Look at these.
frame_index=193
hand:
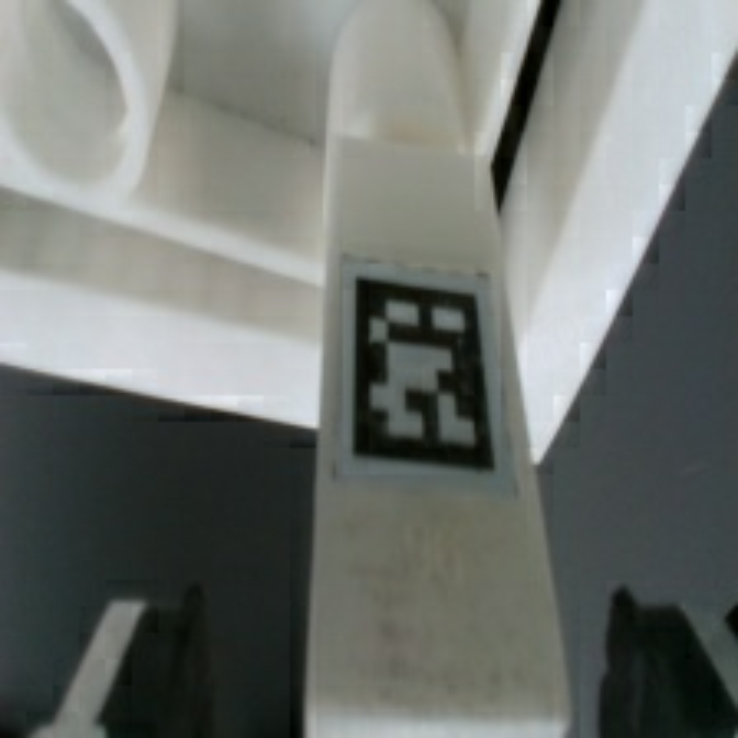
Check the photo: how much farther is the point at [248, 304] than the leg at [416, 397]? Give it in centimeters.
5.8
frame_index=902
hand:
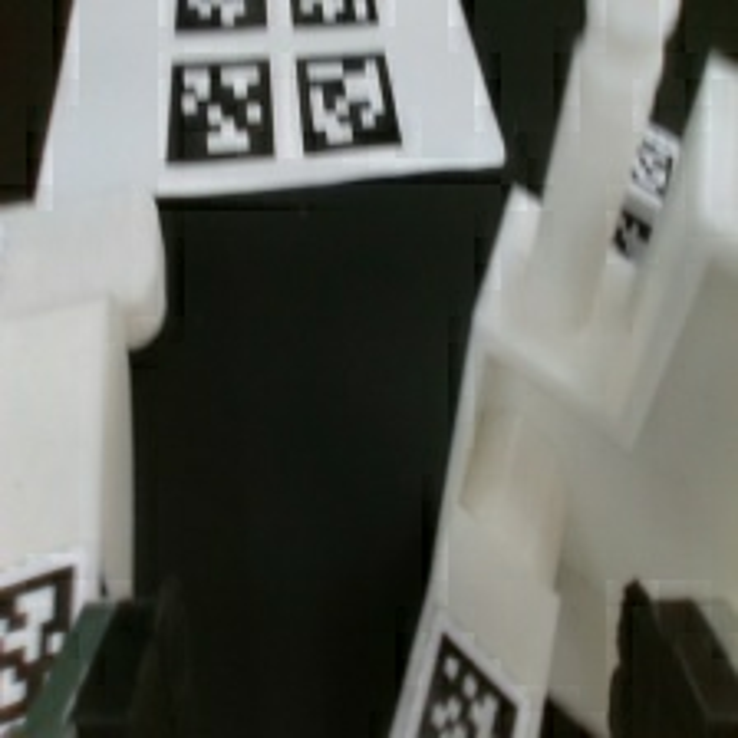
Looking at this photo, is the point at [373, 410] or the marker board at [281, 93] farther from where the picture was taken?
marker board at [281, 93]
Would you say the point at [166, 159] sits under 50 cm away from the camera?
yep
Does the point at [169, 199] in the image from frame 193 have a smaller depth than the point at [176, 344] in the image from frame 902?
yep
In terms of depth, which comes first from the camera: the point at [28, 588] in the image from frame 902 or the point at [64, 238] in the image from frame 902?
point at [28, 588] in the image from frame 902
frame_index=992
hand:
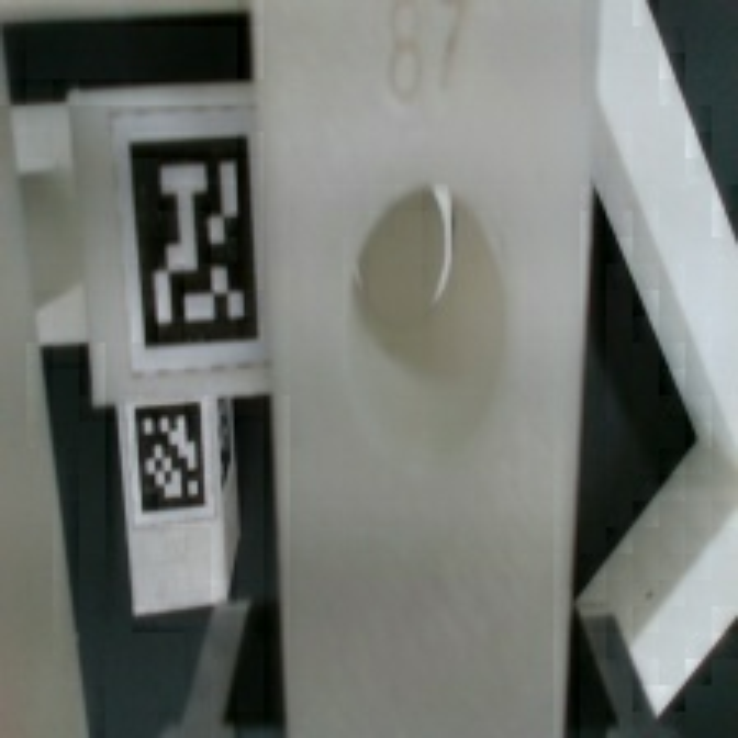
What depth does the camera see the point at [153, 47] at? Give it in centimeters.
18.2
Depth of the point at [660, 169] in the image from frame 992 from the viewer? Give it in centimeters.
17.2
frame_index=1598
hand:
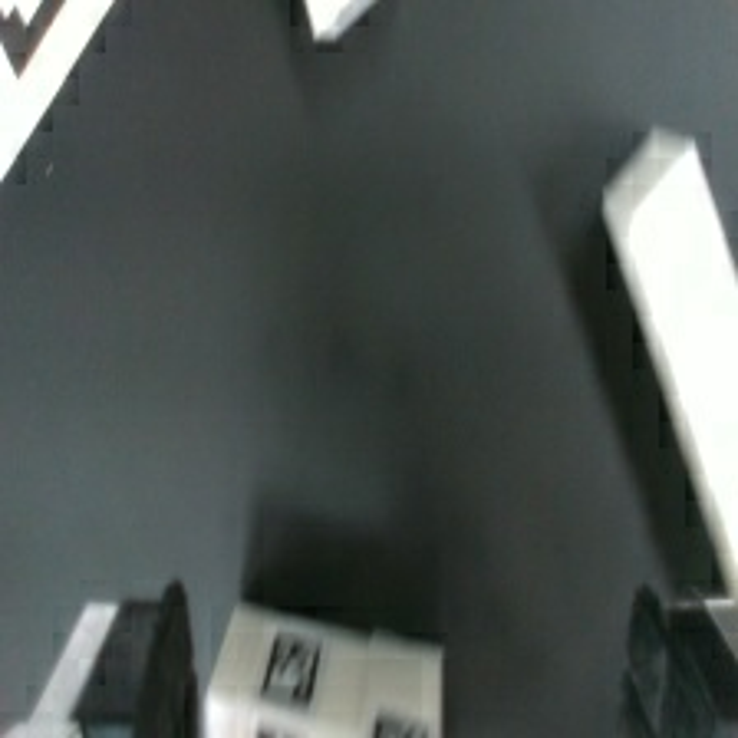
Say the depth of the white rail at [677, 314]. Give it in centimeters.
15.8
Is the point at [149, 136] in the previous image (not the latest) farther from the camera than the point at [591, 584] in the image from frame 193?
nope
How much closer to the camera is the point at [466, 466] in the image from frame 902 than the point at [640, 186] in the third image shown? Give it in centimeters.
2.8
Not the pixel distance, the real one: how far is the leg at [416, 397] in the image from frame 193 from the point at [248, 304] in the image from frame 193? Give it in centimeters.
7.0
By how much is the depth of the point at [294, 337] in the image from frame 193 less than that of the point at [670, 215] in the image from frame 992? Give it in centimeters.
4.4
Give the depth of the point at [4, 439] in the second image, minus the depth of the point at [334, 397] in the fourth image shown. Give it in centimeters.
-7.0
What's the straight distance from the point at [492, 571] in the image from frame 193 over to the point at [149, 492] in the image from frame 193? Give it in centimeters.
18.2
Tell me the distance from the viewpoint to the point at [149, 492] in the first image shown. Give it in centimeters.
21.1
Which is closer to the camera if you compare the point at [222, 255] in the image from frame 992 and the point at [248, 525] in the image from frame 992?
point at [222, 255] in the image from frame 992
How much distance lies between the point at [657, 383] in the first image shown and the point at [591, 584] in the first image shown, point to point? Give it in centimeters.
8.3
